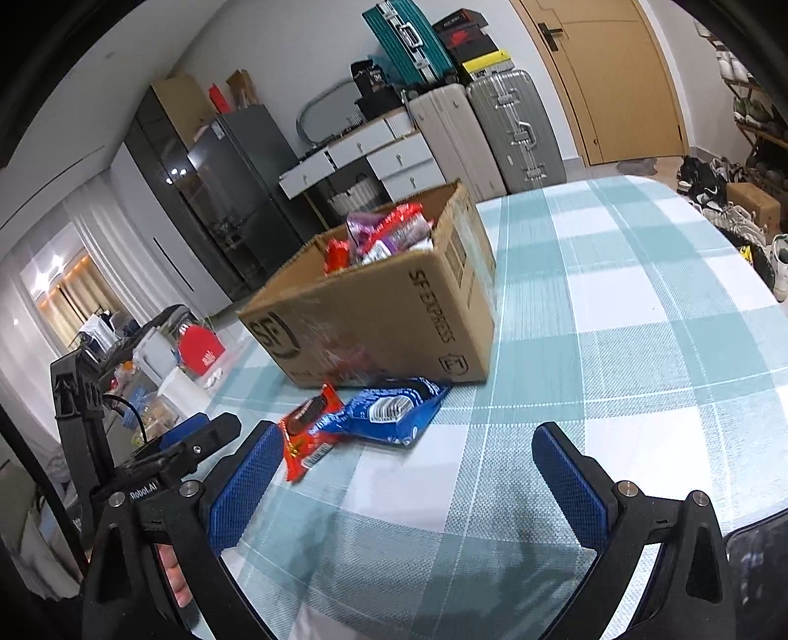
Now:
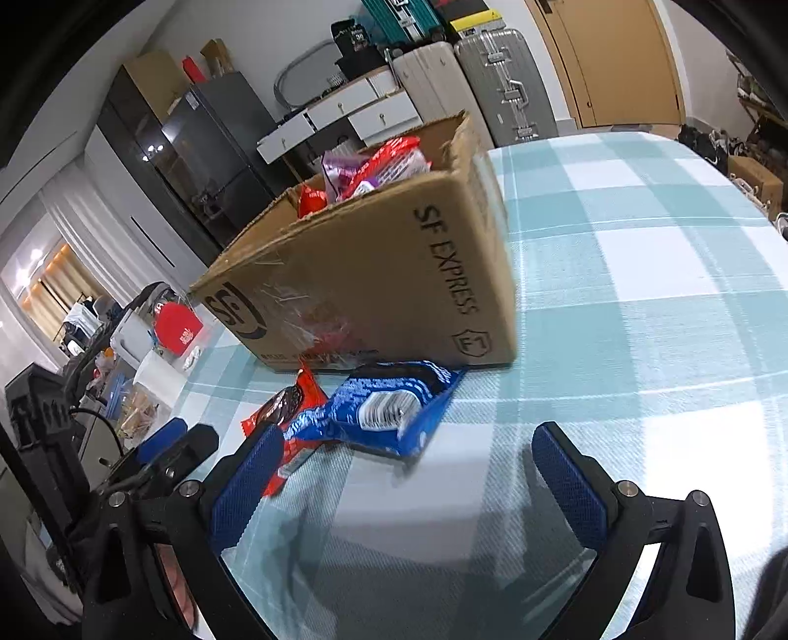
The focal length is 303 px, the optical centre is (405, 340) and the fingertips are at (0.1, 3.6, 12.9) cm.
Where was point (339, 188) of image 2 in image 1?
[359, 241]
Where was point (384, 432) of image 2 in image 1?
[387, 424]
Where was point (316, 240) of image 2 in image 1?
[344, 287]
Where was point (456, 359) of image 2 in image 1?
[443, 376]
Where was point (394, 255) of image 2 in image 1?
[397, 301]
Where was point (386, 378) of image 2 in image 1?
[390, 388]
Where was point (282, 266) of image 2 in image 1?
[319, 304]
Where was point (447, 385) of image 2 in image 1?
[436, 396]
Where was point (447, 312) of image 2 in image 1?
[434, 341]
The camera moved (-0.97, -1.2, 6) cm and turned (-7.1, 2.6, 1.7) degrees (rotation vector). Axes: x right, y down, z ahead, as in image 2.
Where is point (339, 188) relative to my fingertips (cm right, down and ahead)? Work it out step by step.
Same point in image 1: (359, 241)
Lens distortion: too large to triangulate
Depth by eye ≈ 22.0 cm
Right of the camera ≈ -5.4 cm
Down from the camera ≈ -12.4 cm
From the fingertips = (right, down, depth) - fingertips = (-5.4, -12.4, 22.0) - (0.1, 3.6, 12.9) = (-5.5, -16.0, 9.1) cm
Is that point where the fingertips would close? no
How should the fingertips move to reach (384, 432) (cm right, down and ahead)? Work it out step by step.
Same point in image 1: (387, 424)
Lens distortion: small
Corrected for the turn = (387, 424) rotated by (7.1, -2.6, -1.7) degrees = (376, 386)
Disparity in y = 386 - 432 = -46 px
Pixels from centre = 386 - 340 = 46 px
Depth = (focal length * move down - pixels from centre * move ahead) / disparity = (303 * (-1.2) - 46 * 6) / (-46) = (-363.6 - 276) / (-46) = -639.6 / (-46) = 13.9 cm
Right of the camera = (x - centre x) * depth / focal length = (384 - 405) * 13.9 / 303 = -1.0 cm
Down from the camera = (y - centre y) * depth / focal length = (432 - 340) * 13.9 / 303 = 4.2 cm
From the fingertips = (right, down, depth) - fingertips = (-1.0, 4.2, 13.9) - (0.1, 3.6, 12.9) = (-1.1, 0.6, 1.0) cm
Is that point where the fingertips would close? maybe
